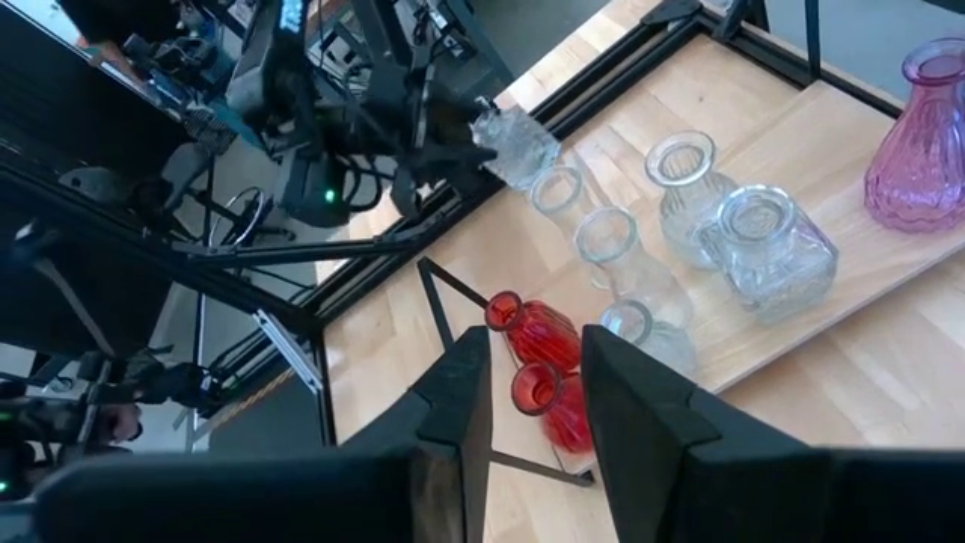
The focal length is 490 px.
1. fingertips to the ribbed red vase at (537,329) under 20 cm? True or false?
False.
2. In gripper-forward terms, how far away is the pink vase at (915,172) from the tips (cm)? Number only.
24.3
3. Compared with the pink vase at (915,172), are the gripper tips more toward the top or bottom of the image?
Bottom.
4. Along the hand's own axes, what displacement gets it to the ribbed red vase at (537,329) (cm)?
3.9 right, 14.5 down and 29.1 forward
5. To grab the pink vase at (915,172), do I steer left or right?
right
